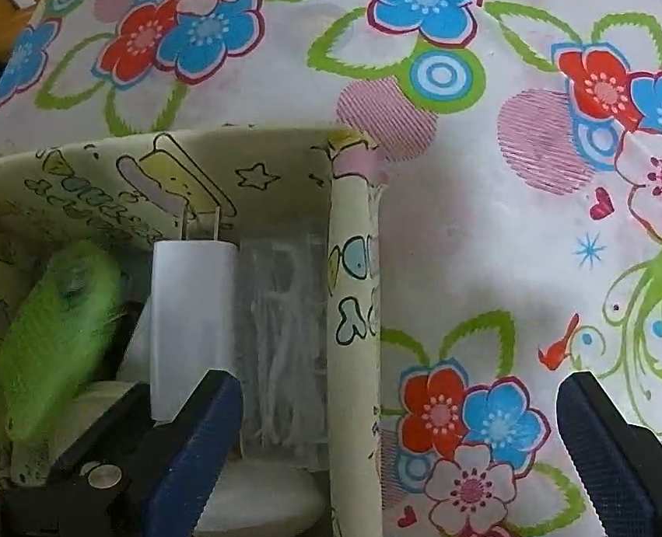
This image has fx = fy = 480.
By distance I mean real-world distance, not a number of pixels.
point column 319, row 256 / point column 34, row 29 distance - 33.6 cm
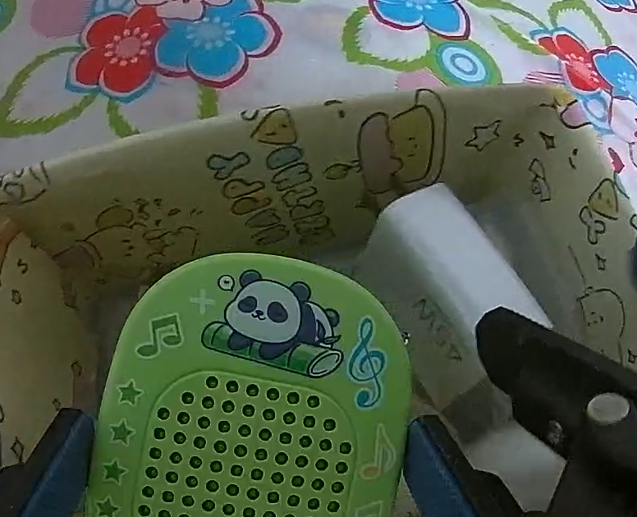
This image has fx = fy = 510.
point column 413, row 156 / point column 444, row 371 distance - 6.8 cm
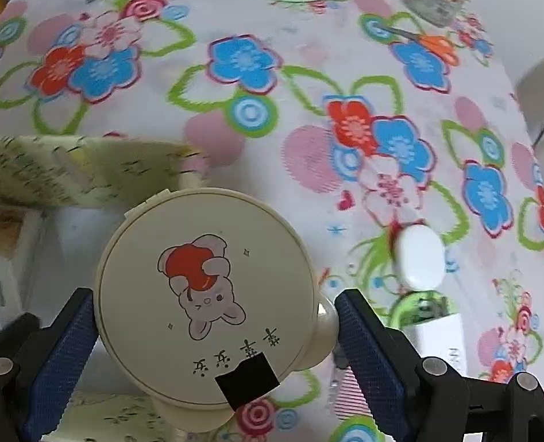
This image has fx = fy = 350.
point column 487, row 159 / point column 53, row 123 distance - 45.1 cm
